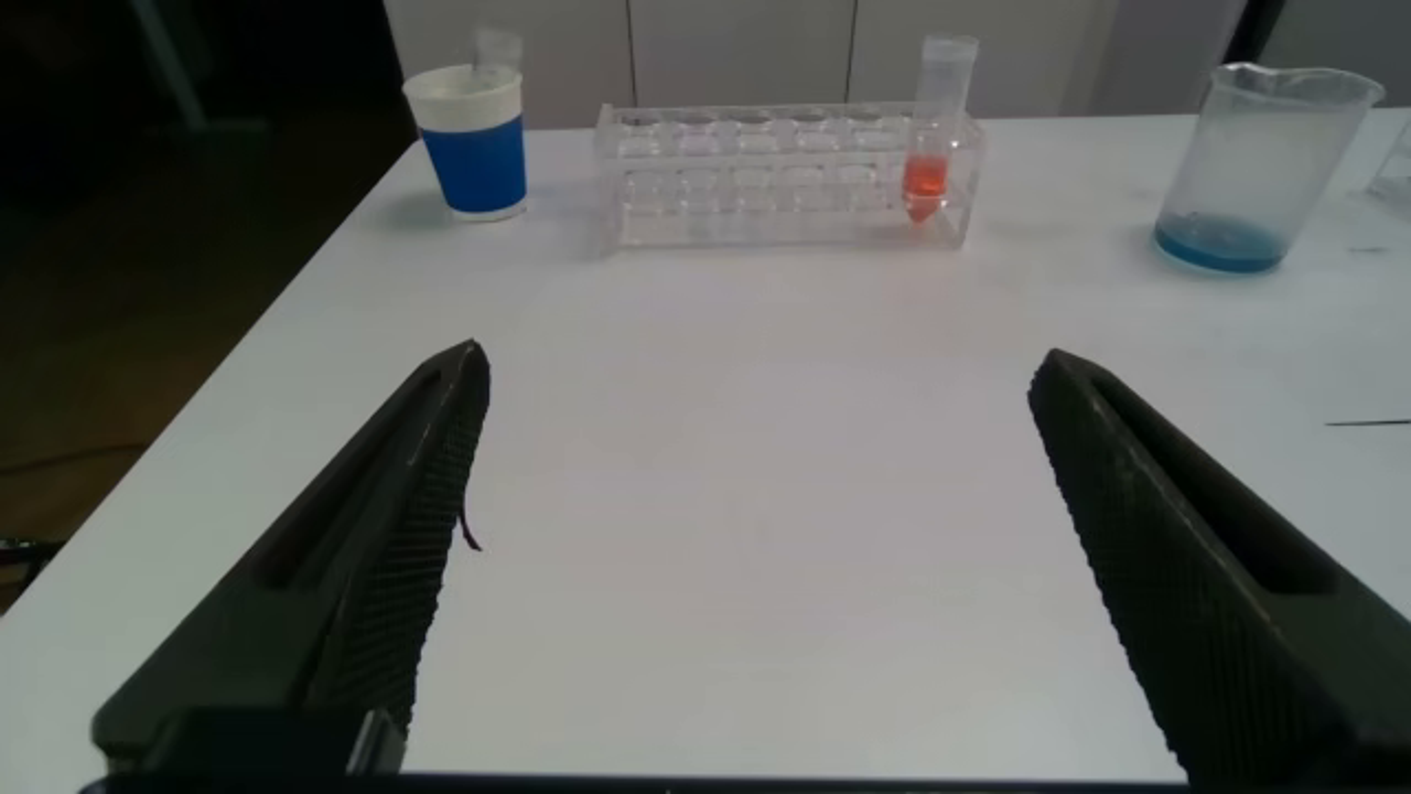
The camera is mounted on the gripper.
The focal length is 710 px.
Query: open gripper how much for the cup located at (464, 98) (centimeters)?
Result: 6.3 cm
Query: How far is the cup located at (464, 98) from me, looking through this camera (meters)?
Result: 0.451 m
